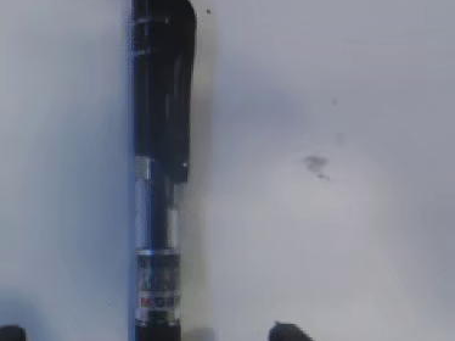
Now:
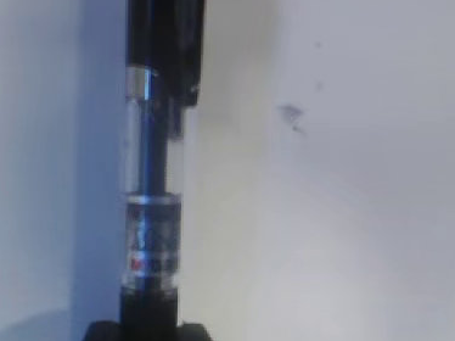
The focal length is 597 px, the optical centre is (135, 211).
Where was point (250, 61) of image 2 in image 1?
[269, 121]
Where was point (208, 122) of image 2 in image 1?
[237, 178]
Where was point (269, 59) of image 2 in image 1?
[287, 117]
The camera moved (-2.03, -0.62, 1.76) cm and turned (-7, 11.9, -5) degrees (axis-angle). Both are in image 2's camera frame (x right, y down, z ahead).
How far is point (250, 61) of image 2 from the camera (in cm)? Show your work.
Match in image 1: (269, 121)
Lens distortion: small
Without the rotation = (269, 121) rotated by (7, -11.9, 5) degrees = (155, 55)
Parallax in x = 155 - 250 = -95 px
Pixels from centre = 155 - 135 = 20 px
Depth = (focal length * move right - pixels from centre * move ahead) / parallax = (597 * (-2.03) - 20 * 1.76) / (-95) = (-1211.91 - 35.2) / (-95) = -1247.11 / (-95) = 13.1 cm
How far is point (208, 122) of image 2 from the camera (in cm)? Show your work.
Match in image 1: (237, 178)
Lens distortion: small
Without the rotation = (237, 178) rotated by (7, -11.9, 5) degrees = (118, 108)
Parallax in x = 118 - 208 = -90 px
Pixels from centre = 118 - 135 = -17 px
Depth = (focal length * move right - pixels from centre * move ahead) / parallax = (597 * (-2.03) - (-17) * 1.76) / (-90) = (-1211.91 - (-29.92)) / (-90) = -1181.99 / (-90) = 13.1 cm
